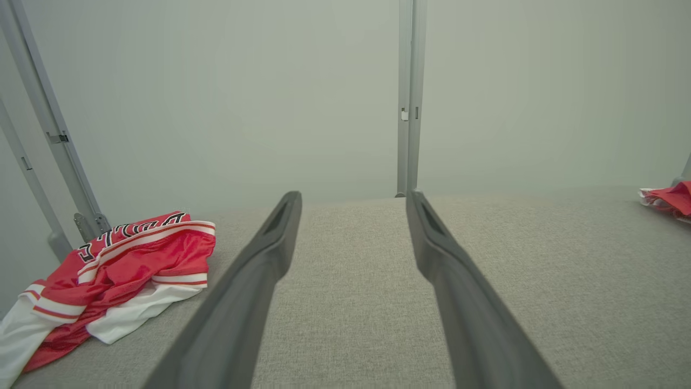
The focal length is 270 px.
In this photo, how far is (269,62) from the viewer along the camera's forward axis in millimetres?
693

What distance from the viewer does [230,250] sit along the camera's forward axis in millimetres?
383

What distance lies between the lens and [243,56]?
0.685m

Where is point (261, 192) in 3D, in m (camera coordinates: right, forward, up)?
(-0.264, 0.833, -0.021)

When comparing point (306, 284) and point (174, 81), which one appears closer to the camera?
point (306, 284)

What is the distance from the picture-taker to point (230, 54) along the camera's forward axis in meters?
0.681

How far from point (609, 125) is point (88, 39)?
4.949 ft

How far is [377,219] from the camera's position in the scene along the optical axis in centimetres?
44.1

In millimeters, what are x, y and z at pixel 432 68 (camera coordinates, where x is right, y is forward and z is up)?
(241, 723, 323)

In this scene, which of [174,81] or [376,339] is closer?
[376,339]

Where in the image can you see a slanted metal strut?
(48,134)

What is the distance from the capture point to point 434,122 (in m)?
0.780

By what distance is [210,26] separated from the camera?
2.146ft

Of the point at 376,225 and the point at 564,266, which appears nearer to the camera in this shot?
the point at 564,266

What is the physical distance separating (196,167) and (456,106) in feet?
2.605

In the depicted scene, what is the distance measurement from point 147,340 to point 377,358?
22.9 cm

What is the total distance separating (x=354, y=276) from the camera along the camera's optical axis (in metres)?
0.317

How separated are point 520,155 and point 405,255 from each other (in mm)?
697
